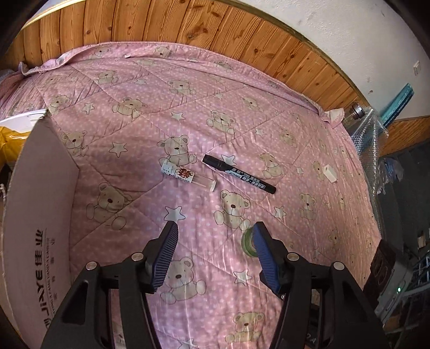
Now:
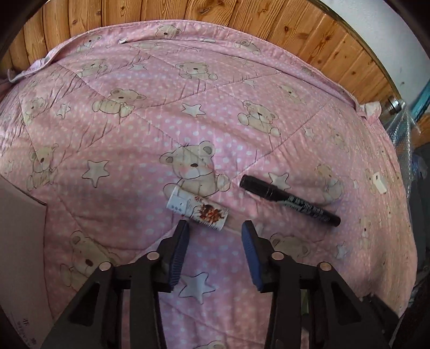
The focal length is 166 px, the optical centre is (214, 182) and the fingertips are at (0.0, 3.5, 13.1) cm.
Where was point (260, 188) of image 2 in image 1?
[213, 162]
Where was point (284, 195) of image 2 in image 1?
[229, 167]
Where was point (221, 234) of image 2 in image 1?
[191, 185]
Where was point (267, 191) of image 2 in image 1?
[218, 164]
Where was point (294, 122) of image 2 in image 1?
[248, 125]
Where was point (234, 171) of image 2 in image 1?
[200, 153]
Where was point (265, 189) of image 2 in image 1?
[216, 163]
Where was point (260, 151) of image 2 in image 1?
[216, 142]
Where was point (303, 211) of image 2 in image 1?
[243, 179]
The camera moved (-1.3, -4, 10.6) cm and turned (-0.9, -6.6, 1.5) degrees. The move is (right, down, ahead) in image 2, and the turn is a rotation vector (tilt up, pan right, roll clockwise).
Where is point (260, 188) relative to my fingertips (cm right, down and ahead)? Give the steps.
Same point in image 1: (213, 162)
Lens distortion: small
Corrected for the turn = (213, 162) rotated by (0.9, 6.6, -1.5) degrees = (232, 159)
Parallax in y = 159 - 188 = -29 px
Pixels from centre = 159 - 182 = -23 px
Depth = (focal length · move down - pixels from centre · move ahead) / parallax = (166 · (-4) - (-23) · 10.6) / (-29) = (-664 - (-243.8)) / (-29) = -420.2 / (-29) = 14.5 cm
Right of the camera = (x - centre x) · depth / focal length = (260 - 214) · 14.5 / 166 = 4.0 cm
Down from the camera = (y - centre y) · depth / focal length = (188 - 182) · 14.5 / 166 = 0.5 cm
From the fingertips = (right, down, depth) - fingertips = (4.0, 0.5, 14.5) - (0.0, 3.5, 13.1) = (4.0, -3.0, 1.4) cm
Would the fingertips close on that exact spot? no
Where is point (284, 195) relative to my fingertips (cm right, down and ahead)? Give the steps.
Same point in image 1: (229, 167)
Lens distortion: too large to triangulate
Estimated depth ≈ 14.2 cm
Right of the camera ≈ 6.4 cm
Down from the camera ≈ 1.2 cm
From the fingertips = (right, down, depth) - fingertips = (6.4, 1.2, 14.2) - (0.0, 3.5, 13.1) = (6.4, -2.3, 1.1) cm
Would the fingertips close on that exact spot? no
